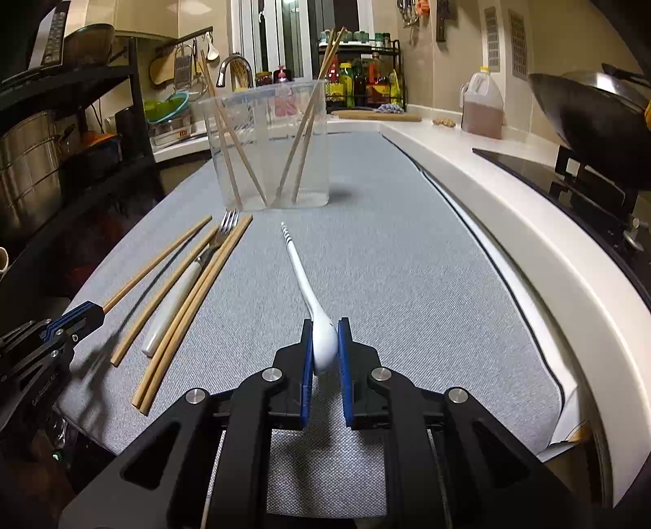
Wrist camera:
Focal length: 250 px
* **point-to-point distance the surface at (254, 171)–the surface at (407, 394):** 0.296 m
* **the surface at (122, 279) to the surface at (226, 175) straight line:** 0.185 m
* **viewer distance to the surface at (407, 394):** 0.067 m
* **est. distance the surface at (138, 266) to the surface at (374, 119):** 0.792 m
* **sensor-to-surface at (122, 279) distance:** 0.213 m
* **distance camera to the surface at (254, 171):** 0.290 m
* **nearer of the surface at (284, 111) and the surface at (374, 119):** the surface at (284, 111)
* **viewer distance to the surface at (138, 266):** 0.231 m
